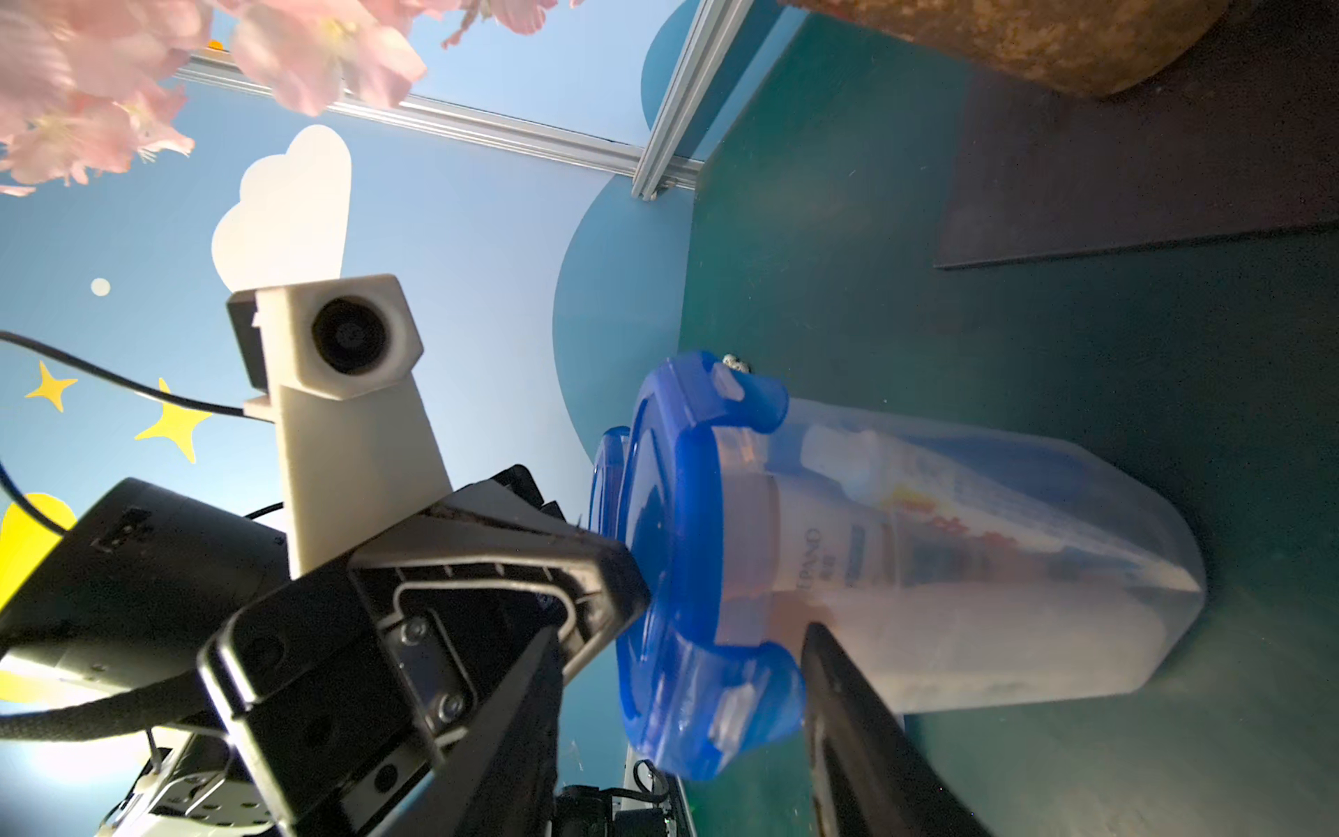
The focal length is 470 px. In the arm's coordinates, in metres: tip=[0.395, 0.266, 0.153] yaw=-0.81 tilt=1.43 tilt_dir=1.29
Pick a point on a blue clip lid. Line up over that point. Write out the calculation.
Blue clip lid: at (674, 551)
Spot straight below the gripper: (922, 669)
Offset right in the picture: about 0.012 m (as if seen from straight overhead; perspective puts the point's pixel left of the landing spot)
Offset up in the picture: about 0.018 m
Picture right, in the arm's axes = (cos(yaw), sin(yaw)) = (cos(-0.81), sin(-0.81)) = (0.689, -0.724)
Picture up, in the arm's axes = (-sin(yaw), cos(yaw)) = (0.724, 0.689)
Move = offset right * picture right + offset up * picture up = 0.012 * (0.689, -0.724) + 0.018 * (0.724, 0.689) = (0.021, 0.004) m
New position = tip + move = (0.395, 0.266) + (0.021, 0.004) = (0.416, 0.270) m
Distance to move = sqrt(0.021^2 + 0.004^2) = 0.021 m
Lined up before the move (within 0.02 m)? 0.021 >= 0.02, so no
